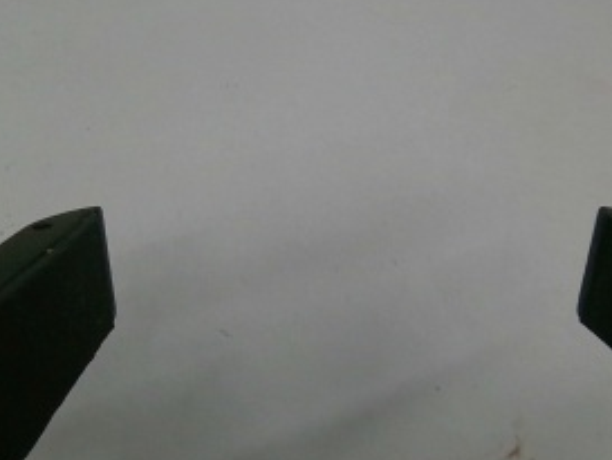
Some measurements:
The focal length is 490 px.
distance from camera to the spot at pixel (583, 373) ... 13.3 cm
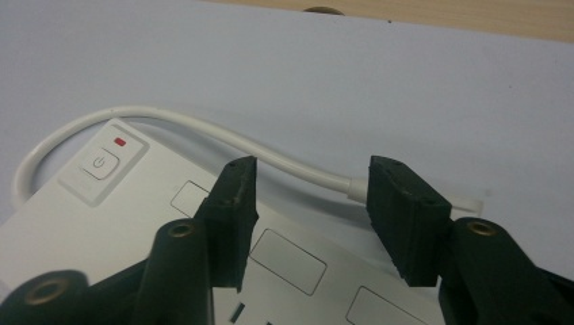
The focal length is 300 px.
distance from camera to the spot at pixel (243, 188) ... 8.1 cm
